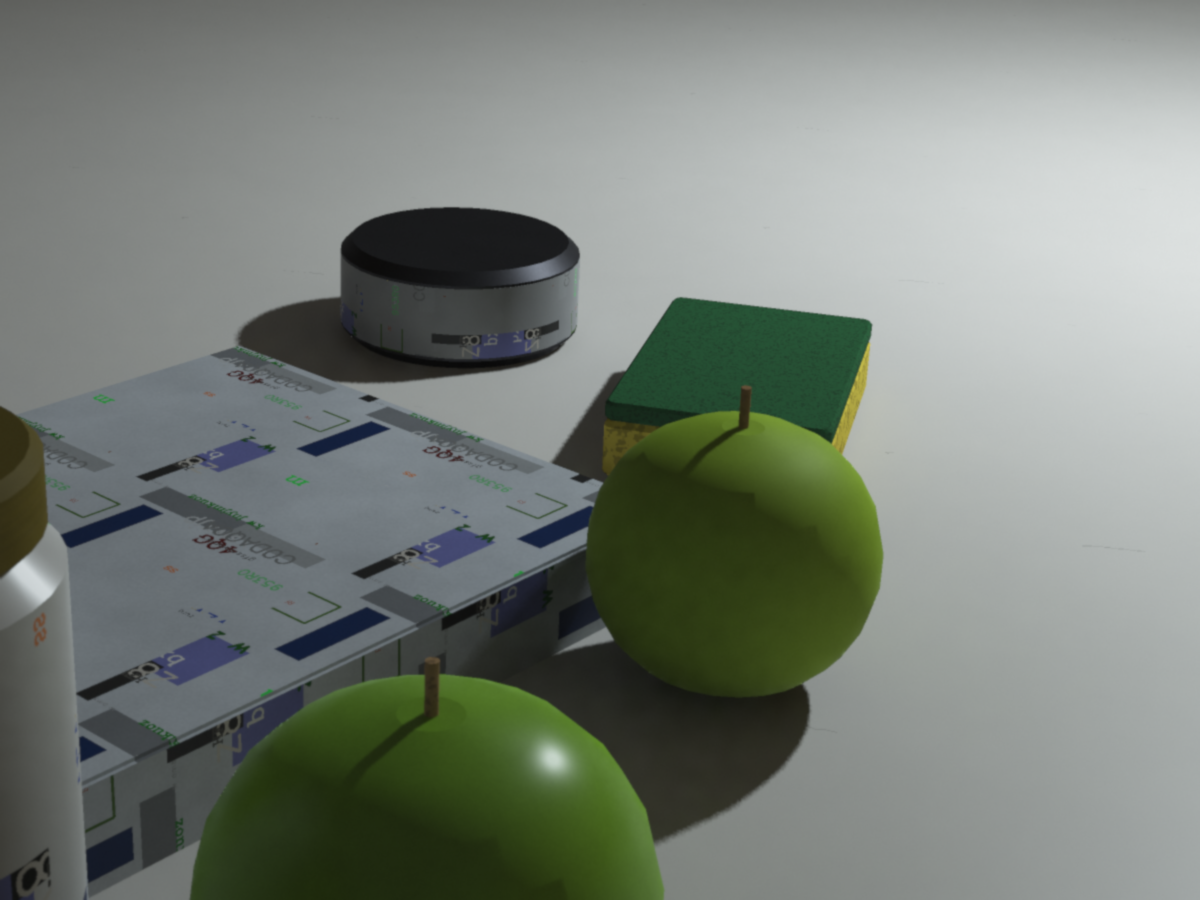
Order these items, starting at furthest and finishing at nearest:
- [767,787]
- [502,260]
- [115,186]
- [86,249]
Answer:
[115,186] > [86,249] > [502,260] > [767,787]

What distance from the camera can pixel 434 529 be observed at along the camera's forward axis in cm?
53.3

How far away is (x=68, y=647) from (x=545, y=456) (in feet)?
1.089

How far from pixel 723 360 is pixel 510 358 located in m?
0.088

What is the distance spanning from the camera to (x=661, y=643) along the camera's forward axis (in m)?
0.489

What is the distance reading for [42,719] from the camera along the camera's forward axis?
31.7 cm

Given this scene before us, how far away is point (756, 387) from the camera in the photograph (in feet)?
2.109

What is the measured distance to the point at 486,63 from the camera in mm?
1160

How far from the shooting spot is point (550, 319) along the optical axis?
2.371ft

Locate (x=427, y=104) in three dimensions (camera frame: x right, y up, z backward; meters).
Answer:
(-0.088, 0.177, -1.066)

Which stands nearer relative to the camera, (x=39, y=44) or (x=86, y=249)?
(x=86, y=249)

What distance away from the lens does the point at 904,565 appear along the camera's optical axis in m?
0.589

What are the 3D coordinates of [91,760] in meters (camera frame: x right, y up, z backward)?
(-0.104, -0.063, -0.424)

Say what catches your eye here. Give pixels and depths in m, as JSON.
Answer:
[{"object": "sponge", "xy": [732, 354], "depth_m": 0.669}]

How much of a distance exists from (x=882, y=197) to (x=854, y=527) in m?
0.476

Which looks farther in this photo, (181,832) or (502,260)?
(502,260)

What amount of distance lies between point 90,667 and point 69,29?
811 mm

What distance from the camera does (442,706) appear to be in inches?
13.92
